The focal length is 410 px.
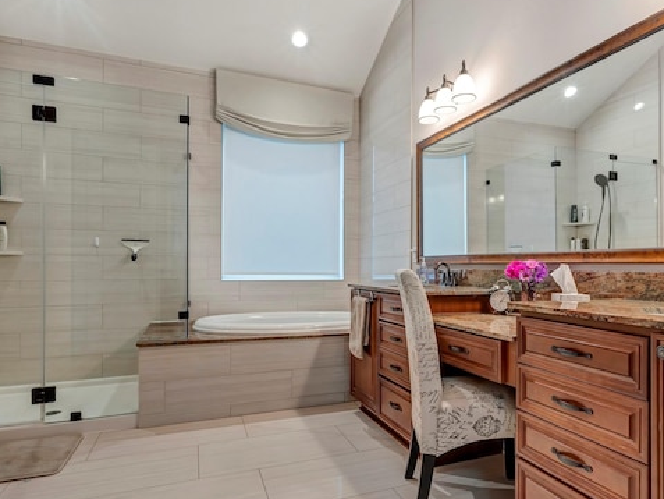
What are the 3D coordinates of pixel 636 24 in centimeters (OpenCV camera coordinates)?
(124, -92, 160)

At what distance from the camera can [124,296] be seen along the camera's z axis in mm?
3415

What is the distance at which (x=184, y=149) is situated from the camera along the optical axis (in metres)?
3.65

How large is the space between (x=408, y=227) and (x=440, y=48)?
4.48 ft

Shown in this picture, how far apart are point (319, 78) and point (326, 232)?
152 cm

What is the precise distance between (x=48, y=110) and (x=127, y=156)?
60 cm

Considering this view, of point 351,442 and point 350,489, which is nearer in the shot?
point 350,489

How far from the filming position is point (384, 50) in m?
3.82

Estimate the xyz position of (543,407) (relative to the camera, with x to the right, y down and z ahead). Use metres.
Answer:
(0.69, 0.52, 1.29)

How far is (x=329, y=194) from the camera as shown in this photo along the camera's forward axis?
4257 millimetres

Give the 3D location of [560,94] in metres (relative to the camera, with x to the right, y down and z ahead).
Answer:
(1.15, -0.78, 1.99)

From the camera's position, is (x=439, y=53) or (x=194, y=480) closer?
(x=194, y=480)

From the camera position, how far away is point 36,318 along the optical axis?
320cm

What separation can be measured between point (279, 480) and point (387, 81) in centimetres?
328

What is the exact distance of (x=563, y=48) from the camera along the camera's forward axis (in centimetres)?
197

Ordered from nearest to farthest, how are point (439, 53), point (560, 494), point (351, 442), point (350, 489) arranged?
point (560, 494)
point (350, 489)
point (351, 442)
point (439, 53)

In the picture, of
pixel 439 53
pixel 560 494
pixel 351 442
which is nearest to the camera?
pixel 560 494

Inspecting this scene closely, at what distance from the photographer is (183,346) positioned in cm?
269

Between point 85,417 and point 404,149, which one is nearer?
point 85,417

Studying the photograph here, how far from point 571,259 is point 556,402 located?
92 centimetres

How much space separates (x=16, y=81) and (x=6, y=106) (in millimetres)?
204

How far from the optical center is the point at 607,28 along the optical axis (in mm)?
1732

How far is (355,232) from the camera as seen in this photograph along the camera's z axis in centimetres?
431
